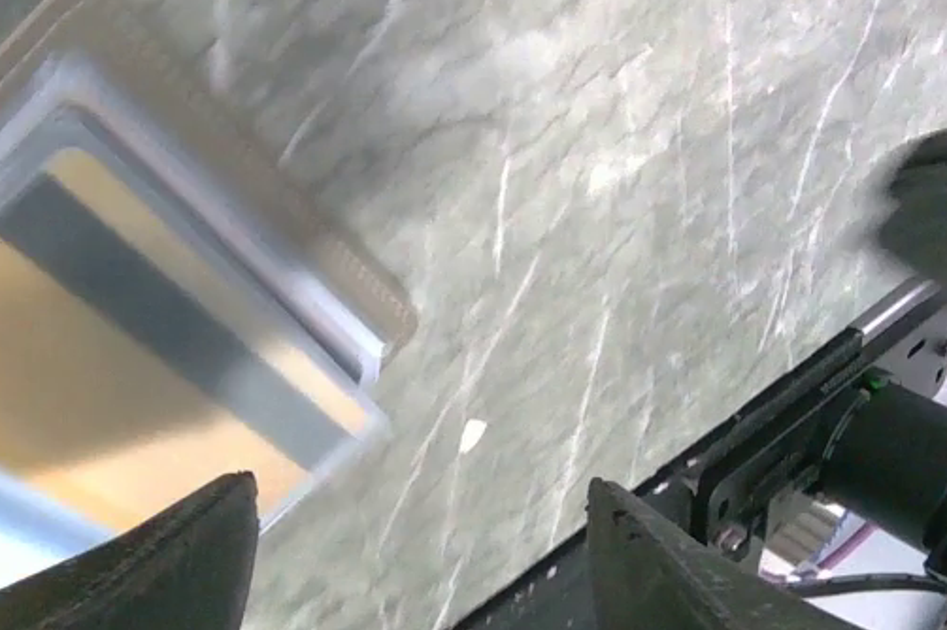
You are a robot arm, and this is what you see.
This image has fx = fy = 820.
fingertips to the gold credit card at (80, 353): 2.7 inches
